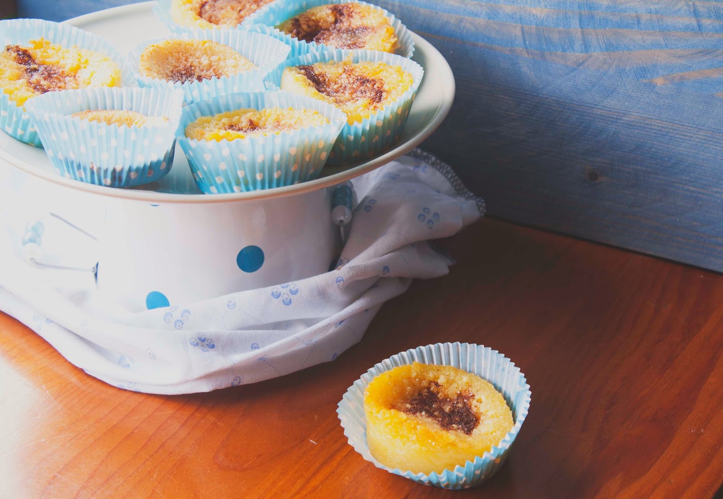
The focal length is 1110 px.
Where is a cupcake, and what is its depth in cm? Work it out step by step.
Pixel: (438, 413)
Opposite edges: (341, 424), (529, 402)
Size in pixels = sqrt((529 - 341)**2 + (424 - 402)**2) = 189 px
Real size ~ 6.9 cm
Distance = focal length * real size / size in pixels = 1110 * 6.9 / 189 = 40.5 cm
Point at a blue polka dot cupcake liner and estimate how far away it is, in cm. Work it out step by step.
Pixel: (459, 360)
Opposite edges: (342, 420), (530, 397)
Size in pixels = sqrt((530 - 342)**2 + (420 - 397)**2) = 189 px
Real size ~ 7.1 cm
Distance = focal length * real size / size in pixels = 1110 * 7.1 / 189 = 41.7 cm
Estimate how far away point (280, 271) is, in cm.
46.5
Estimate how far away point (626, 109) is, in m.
0.513
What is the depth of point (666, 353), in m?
0.463
